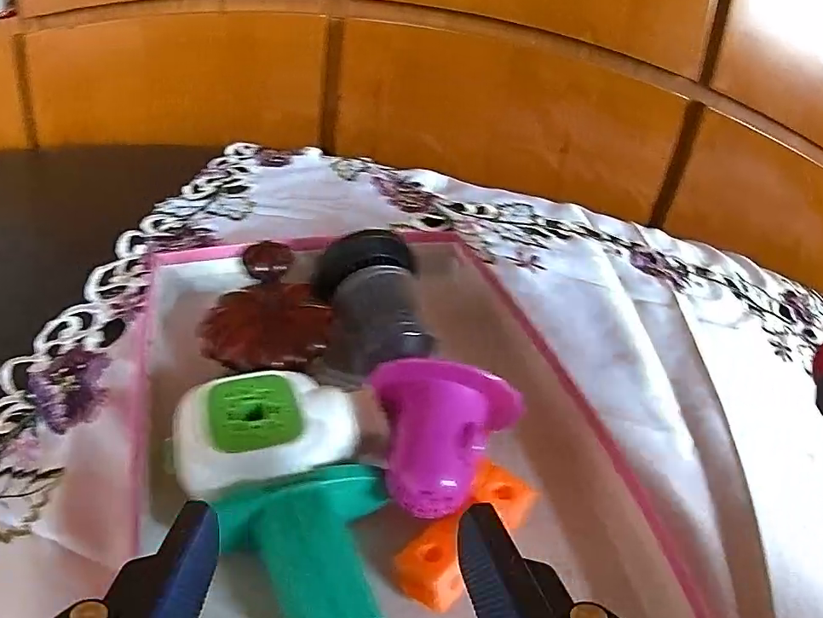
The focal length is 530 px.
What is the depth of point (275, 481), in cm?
16.9
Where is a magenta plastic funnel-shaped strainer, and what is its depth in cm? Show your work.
Pixel: (441, 407)
Edge pixels: (387, 486), (464, 365)
Apparent span = √((464 − 387)² + (486 − 365)²) = 143 px
Real span ≈ 4.7 cm
Depth = focal length × real span ÷ apparent span = 530 × 4.7 ÷ 143 = 17.4 cm
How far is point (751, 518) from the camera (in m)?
0.208
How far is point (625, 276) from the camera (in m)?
0.366
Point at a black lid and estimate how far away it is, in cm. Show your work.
Pixel: (361, 249)
Edge pixels: (312, 277), (407, 245)
Apparent span = √((407 − 312)² + (277 − 245)²) = 100 px
Real span ≈ 5.0 cm
Depth = focal length × real span ÷ apparent span = 530 × 5.0 ÷ 100 = 26.5 cm
